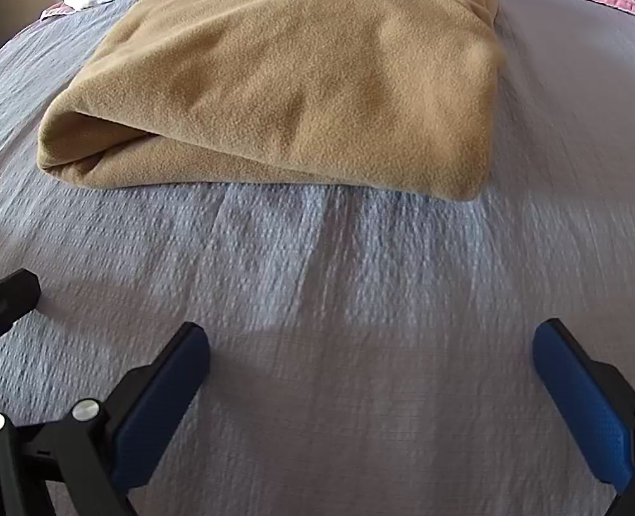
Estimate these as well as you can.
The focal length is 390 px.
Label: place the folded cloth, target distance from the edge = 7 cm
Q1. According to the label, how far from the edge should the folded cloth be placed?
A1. The folded cloth should be placed 7 cm from the edge.

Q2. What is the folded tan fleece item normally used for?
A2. Keeping warm

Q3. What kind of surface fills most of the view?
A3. It is a wrinkled, greyish fabric cover, like a bedspread.

Q4. What's the depth of the bed @ column 628, row 187 in this frame in millimetres?
A4. 132

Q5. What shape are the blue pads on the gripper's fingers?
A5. They are long and narrow with rounded ends.

